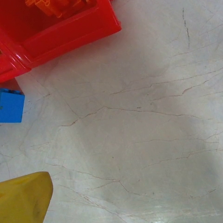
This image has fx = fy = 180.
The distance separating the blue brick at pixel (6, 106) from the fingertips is 22 cm.
